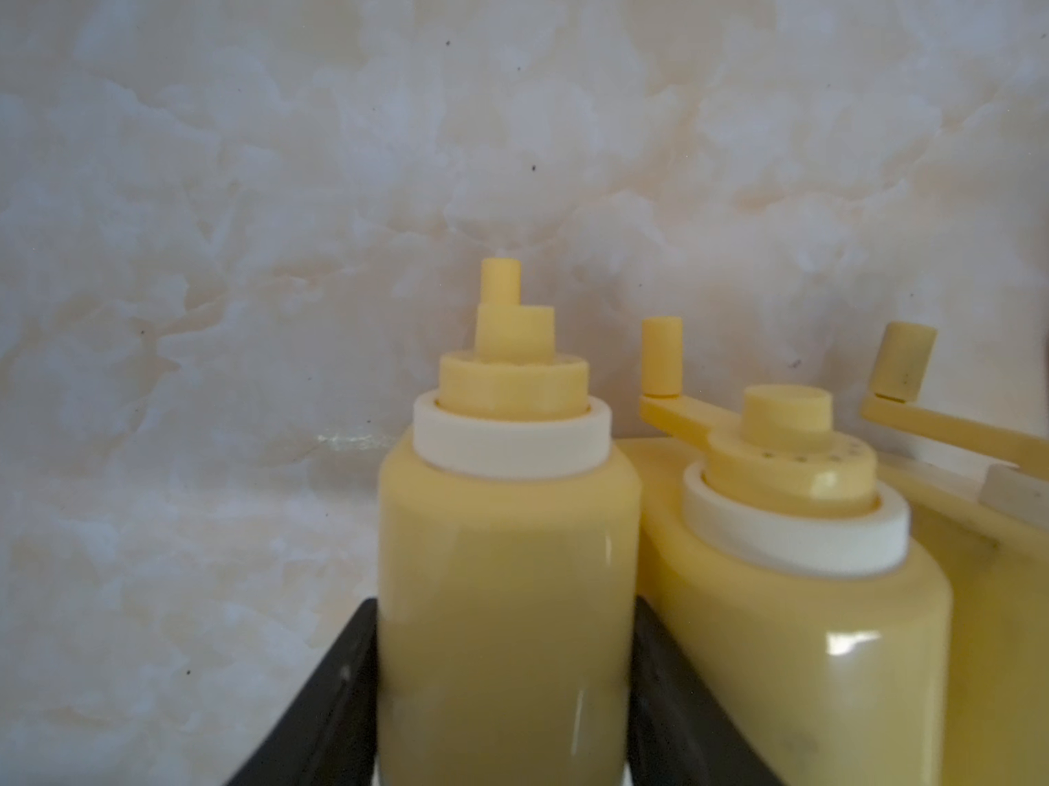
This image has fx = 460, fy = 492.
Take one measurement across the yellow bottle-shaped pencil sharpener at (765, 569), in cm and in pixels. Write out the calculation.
Physical span ≈ 4.3 cm
Edges: (673, 635), (884, 485)
Span in the image = √((884 - 673)² + (635 - 485)²) = 259 px
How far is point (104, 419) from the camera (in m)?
0.146
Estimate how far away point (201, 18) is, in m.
0.132
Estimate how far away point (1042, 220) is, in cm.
14.0
